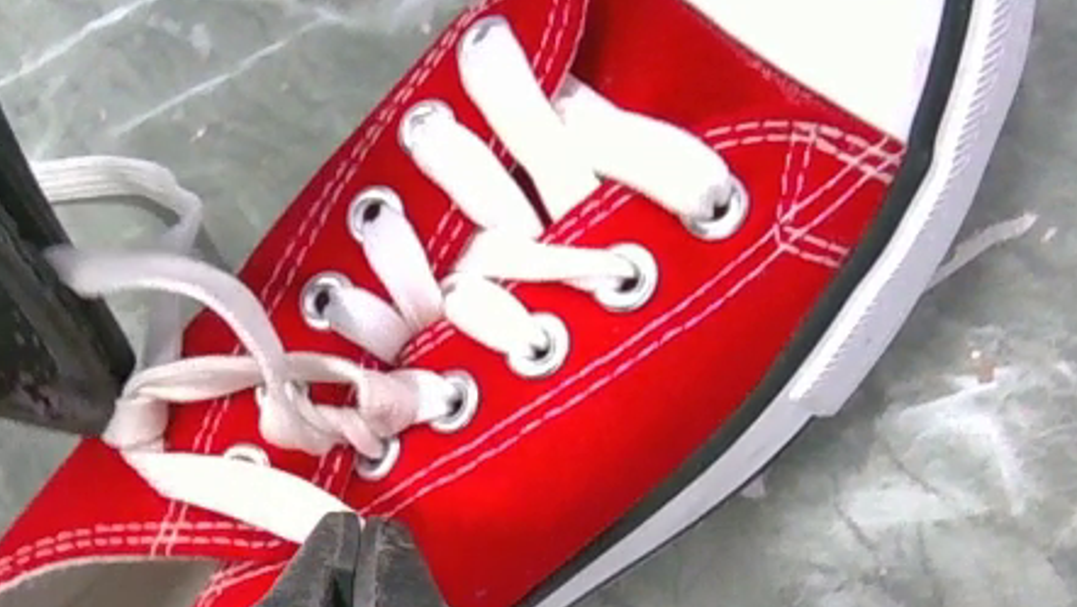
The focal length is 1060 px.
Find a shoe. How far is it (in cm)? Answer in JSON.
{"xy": [586, 274], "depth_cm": 15.3}
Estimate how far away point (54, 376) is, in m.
0.17
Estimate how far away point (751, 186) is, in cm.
15.1
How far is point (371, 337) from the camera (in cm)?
16.7
